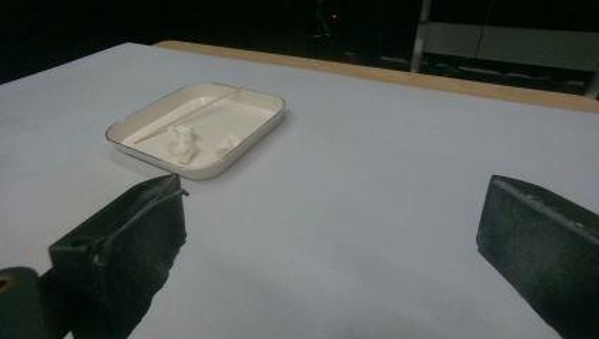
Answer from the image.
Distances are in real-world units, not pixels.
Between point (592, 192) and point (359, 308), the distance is 20.9 cm.
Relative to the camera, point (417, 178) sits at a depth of 25.9 cm.
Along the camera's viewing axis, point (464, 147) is 29.0 cm out.
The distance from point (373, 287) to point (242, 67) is 41.3 cm.
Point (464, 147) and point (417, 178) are 7.0 cm apart.
